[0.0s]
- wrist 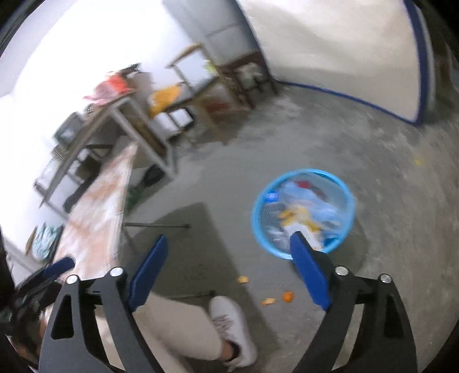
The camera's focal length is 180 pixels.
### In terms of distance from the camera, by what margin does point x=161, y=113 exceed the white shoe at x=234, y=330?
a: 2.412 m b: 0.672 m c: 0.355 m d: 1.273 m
d

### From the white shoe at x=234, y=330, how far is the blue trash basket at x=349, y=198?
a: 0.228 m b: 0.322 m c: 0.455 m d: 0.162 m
c

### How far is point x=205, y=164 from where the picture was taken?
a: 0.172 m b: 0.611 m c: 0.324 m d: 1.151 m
d

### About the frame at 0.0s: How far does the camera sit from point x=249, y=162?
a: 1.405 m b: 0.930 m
b

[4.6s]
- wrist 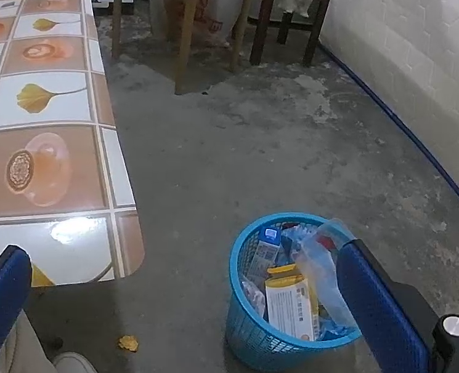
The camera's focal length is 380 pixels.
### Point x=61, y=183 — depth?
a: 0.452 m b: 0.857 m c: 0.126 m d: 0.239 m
d

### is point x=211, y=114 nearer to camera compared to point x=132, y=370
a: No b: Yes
a

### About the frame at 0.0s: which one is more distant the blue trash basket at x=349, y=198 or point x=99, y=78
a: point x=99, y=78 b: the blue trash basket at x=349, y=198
a

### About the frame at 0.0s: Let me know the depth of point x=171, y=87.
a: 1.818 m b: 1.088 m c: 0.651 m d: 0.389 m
a

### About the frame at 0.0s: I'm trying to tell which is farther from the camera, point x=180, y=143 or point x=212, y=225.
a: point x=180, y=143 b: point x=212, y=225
a

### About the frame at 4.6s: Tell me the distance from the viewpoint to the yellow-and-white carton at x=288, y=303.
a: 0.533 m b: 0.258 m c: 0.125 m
a

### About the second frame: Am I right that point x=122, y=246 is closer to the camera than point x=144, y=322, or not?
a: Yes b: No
a

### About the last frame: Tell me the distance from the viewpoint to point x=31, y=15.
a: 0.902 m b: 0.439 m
b

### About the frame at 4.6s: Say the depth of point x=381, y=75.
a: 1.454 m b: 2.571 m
a

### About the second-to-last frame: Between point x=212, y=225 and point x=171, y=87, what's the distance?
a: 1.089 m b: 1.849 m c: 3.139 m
b

